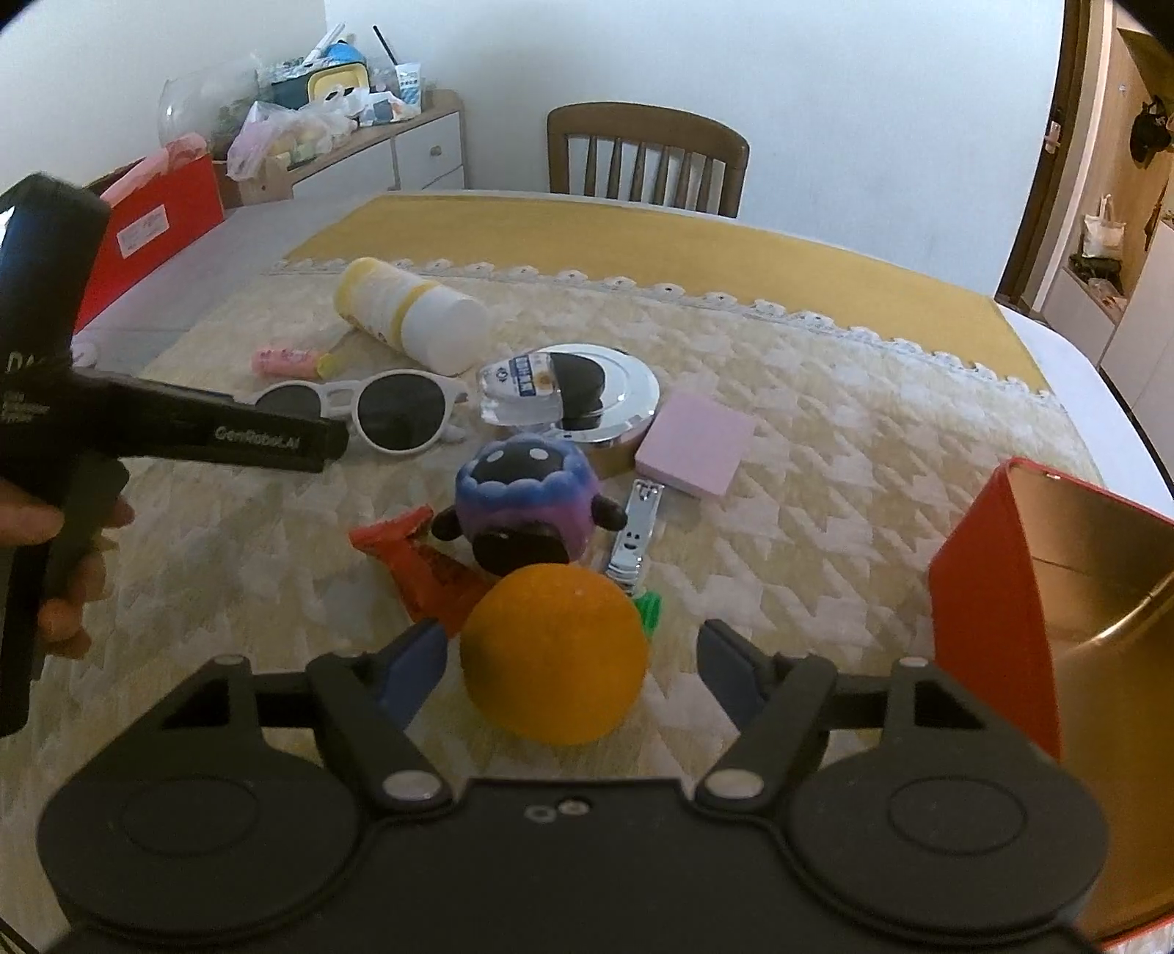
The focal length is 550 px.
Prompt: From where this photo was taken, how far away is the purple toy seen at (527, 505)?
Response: 6.7 in

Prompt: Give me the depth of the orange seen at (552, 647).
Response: 5.5 in

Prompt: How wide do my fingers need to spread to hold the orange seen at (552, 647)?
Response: 2.0 in

